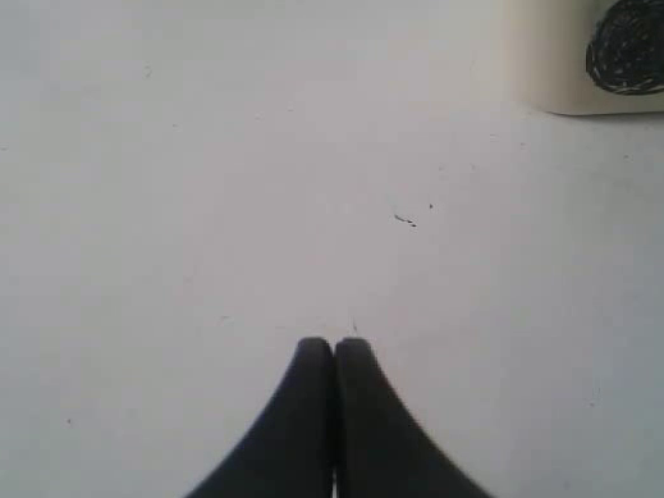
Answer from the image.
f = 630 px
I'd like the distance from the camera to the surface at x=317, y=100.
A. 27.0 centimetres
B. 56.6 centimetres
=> A.
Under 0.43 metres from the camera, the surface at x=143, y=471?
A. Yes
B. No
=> A.
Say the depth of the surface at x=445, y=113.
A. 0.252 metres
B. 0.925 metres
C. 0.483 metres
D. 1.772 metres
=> A.
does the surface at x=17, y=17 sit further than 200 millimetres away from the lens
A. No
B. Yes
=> B.
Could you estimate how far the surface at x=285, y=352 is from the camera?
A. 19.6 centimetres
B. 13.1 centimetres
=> A.
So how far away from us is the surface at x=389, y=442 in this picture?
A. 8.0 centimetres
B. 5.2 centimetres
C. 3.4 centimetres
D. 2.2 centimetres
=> A.
